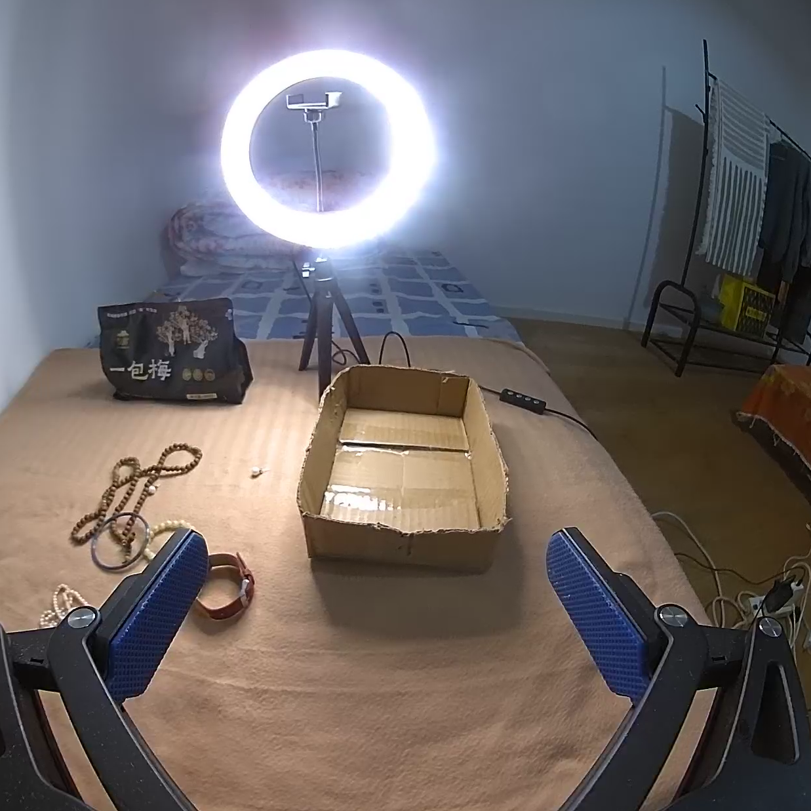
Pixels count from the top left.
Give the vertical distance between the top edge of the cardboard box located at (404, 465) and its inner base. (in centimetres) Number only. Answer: 5.7
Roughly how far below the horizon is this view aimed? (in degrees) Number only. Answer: 32
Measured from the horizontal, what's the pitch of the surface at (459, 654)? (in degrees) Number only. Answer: 0
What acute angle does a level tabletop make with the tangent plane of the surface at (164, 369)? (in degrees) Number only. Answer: 71
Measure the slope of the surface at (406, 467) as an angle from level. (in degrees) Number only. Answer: 1
